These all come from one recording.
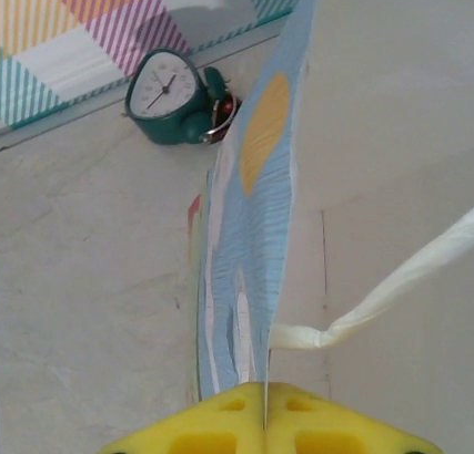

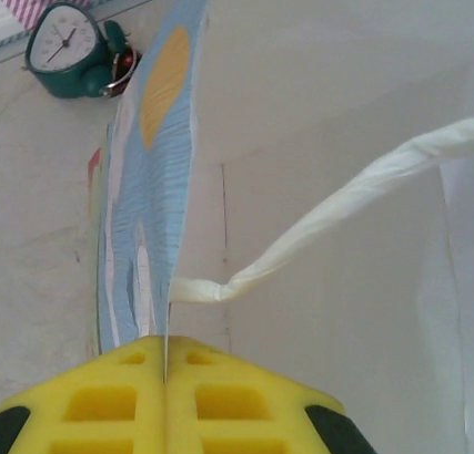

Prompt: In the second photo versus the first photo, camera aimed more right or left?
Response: right

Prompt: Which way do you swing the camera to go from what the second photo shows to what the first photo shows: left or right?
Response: left

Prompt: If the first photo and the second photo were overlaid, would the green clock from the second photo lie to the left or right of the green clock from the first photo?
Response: left

